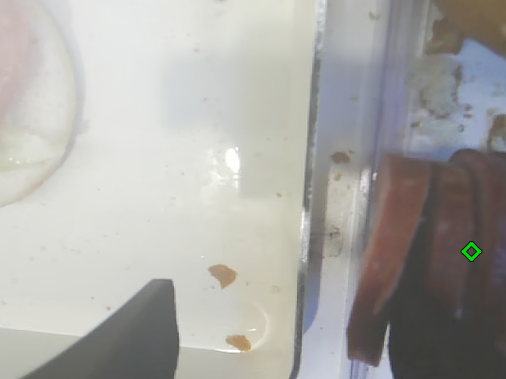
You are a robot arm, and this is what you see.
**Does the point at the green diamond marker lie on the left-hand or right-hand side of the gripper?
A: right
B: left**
A

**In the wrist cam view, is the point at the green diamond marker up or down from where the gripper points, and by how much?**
1.8 cm up.

